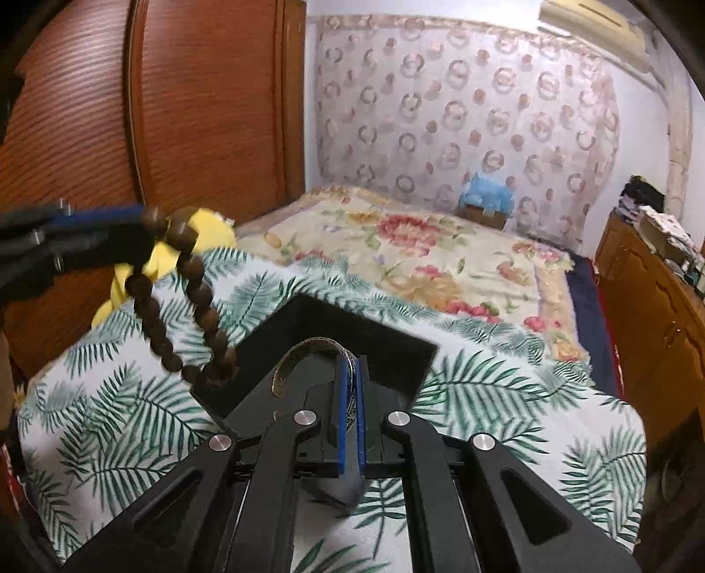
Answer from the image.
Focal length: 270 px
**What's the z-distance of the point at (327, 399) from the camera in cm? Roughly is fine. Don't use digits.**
Nine centimetres

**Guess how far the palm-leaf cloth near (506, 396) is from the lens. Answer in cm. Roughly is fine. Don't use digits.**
Twenty-one centimetres

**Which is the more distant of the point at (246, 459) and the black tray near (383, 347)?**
The black tray near (383, 347)

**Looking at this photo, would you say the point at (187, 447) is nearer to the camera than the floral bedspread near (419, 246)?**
Yes

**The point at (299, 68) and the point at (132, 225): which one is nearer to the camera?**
The point at (132, 225)

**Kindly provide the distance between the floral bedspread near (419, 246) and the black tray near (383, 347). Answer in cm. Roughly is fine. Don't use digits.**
Eighty-six centimetres

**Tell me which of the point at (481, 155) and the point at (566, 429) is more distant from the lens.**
The point at (481, 155)

